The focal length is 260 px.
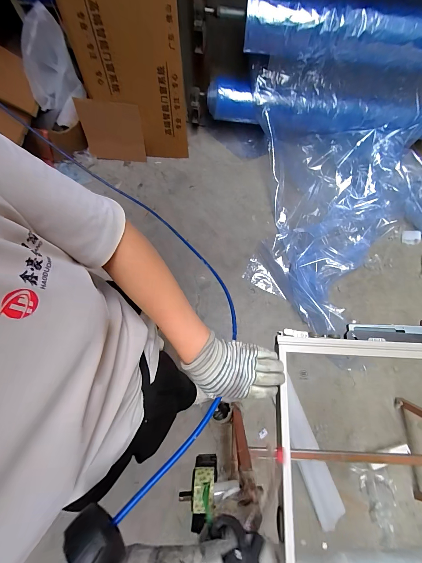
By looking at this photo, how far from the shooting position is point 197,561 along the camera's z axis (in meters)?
0.423

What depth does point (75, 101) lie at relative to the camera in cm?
138.2

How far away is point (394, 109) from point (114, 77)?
1.563 metres

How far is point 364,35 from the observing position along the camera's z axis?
41.13 inches

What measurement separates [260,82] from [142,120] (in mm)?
707

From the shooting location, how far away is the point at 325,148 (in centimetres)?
160.3

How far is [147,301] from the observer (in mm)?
359

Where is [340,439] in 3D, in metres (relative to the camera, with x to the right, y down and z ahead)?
(0.578, 0.689, 1.163)

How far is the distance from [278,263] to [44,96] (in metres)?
1.520

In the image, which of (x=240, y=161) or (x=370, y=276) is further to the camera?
(x=240, y=161)

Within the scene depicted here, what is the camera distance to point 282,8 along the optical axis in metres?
1.035

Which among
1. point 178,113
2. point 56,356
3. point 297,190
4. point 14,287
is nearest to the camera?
point 14,287

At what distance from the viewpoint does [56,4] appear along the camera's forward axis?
1099 mm

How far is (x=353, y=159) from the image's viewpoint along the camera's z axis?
1510mm

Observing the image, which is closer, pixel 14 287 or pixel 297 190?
pixel 14 287

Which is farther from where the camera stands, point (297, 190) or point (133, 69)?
point (297, 190)

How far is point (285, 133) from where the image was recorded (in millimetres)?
1584

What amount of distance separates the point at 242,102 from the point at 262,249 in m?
0.885

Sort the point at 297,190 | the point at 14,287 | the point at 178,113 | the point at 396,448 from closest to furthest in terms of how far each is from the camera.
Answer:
the point at 14,287 → the point at 396,448 → the point at 178,113 → the point at 297,190

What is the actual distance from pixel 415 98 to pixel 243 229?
1.206 meters

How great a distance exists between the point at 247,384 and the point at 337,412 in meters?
1.073

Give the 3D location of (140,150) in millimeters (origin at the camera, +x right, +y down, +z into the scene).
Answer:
(-425, -819, 1571)

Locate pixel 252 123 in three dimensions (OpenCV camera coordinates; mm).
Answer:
(267, -988, 1514)
